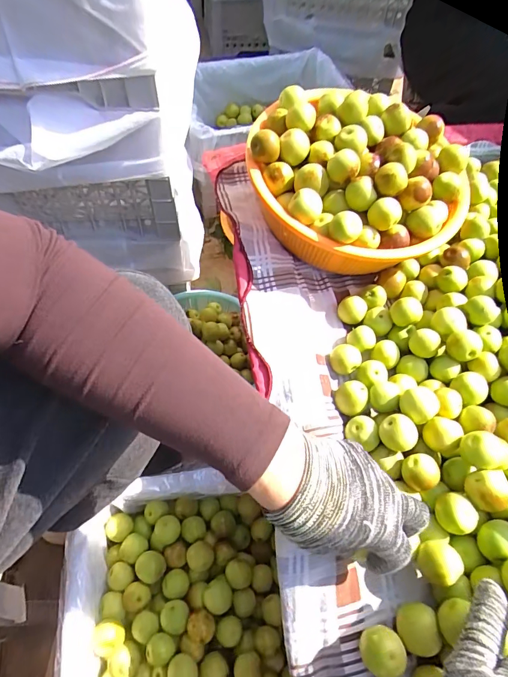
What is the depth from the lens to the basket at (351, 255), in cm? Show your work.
Edges: (248, 175), (468, 177)
Actual size across the view ≈ 26.5 cm
Apparent size = √((468 - 248)² + (177 - 175)²) = 220 px
Focal length ≈ 390 px
Distance = focal length · actual size / apparent size = 390 · 26.5 / 220 = 47.0 cm
